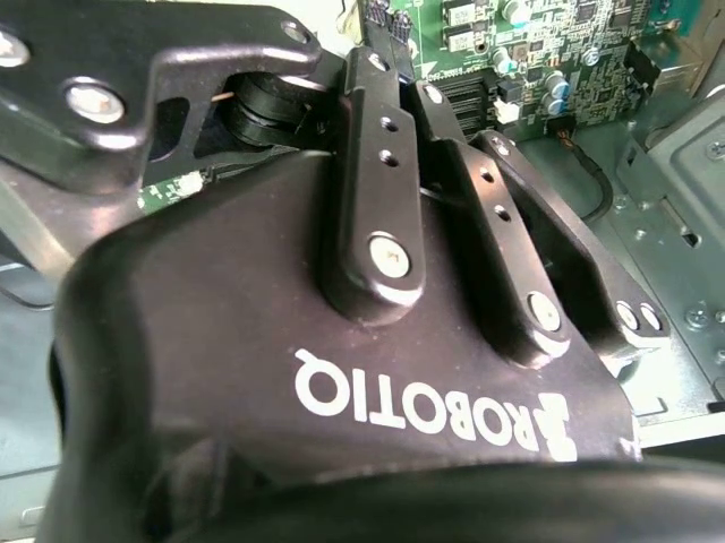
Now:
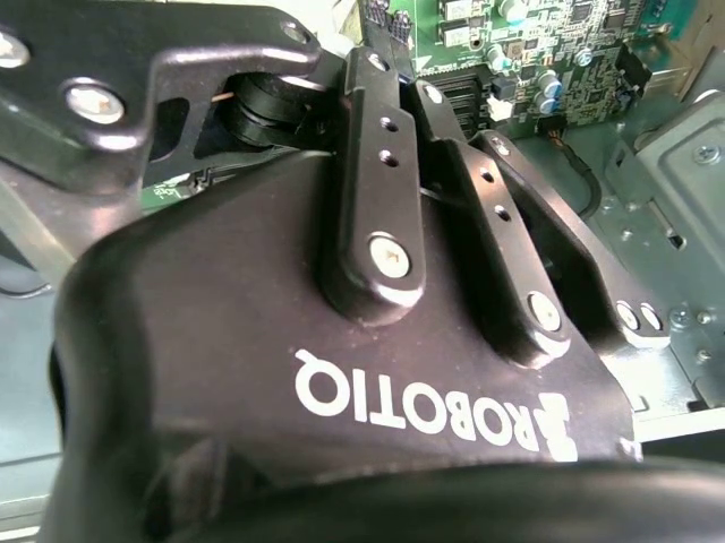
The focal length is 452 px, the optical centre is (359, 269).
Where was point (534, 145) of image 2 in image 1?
[543, 146]
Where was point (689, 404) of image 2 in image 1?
[709, 405]
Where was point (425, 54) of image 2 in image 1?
[431, 60]
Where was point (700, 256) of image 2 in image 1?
[716, 254]
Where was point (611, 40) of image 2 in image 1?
[618, 38]
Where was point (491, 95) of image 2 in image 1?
[497, 98]
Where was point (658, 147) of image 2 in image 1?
[670, 144]
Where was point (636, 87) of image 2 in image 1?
[645, 85]
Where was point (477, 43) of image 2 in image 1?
[482, 47]
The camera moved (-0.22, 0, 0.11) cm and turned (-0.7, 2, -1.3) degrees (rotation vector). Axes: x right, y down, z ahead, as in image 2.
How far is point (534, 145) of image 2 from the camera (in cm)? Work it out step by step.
In image 1: (543, 146)
Lens distortion: small
With the camera's turn undone = (543, 146) rotated by (0.7, -2, 1.3) degrees = (528, 146)
Disparity in x = 528 - 534 = -6 px, too small to triangulate
Depth ~ 23.1 cm
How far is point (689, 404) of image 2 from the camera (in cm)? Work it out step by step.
In image 1: (709, 405)
Lens distortion: small
With the camera's turn undone = (709, 405) rotated by (0.7, -2, 1.3) degrees = (680, 403)
Disparity in x = 680 - 689 = -9 px, too small to triangulate
Depth ~ 15.0 cm
